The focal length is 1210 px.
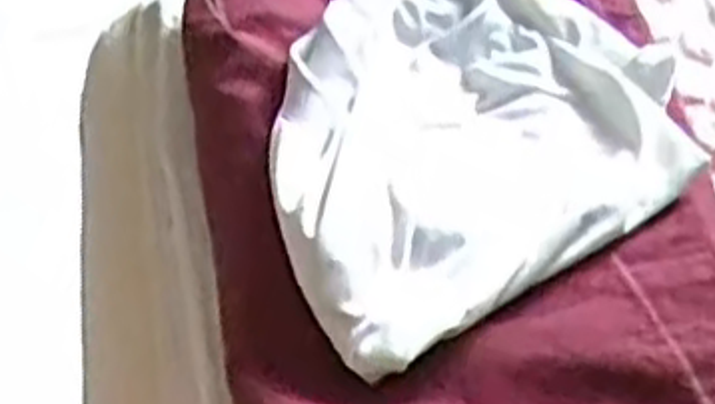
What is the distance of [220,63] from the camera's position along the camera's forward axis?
53.2 centimetres

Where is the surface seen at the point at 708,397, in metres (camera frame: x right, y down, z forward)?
(0.123, 0.068, 0.419)

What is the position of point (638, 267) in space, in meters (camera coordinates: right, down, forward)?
(0.108, 0.025, 0.459)

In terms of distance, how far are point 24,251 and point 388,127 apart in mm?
589

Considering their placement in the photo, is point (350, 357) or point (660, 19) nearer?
point (350, 357)

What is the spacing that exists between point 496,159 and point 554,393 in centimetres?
10.8

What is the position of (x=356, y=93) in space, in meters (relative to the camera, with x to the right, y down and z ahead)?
(0.000, -0.045, 0.496)

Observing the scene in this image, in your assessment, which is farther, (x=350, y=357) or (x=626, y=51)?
(x=626, y=51)

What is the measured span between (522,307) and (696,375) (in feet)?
0.222

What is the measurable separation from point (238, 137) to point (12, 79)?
2.250 ft

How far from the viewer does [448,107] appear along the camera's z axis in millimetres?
513

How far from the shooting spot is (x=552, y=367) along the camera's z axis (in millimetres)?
436

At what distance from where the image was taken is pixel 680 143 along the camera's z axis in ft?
1.559

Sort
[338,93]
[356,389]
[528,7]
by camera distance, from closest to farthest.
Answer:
1. [356,389]
2. [338,93]
3. [528,7]

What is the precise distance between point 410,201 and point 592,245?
72mm

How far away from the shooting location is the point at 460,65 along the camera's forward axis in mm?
531

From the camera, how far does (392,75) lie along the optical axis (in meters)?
0.516

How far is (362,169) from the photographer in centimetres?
46.3

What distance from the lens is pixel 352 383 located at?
439 millimetres

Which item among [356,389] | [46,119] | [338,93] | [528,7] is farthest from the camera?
[46,119]

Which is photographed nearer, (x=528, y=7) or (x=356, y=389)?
(x=356, y=389)

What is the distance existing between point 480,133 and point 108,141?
8.79 inches

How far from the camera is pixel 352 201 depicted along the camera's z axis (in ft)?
1.480
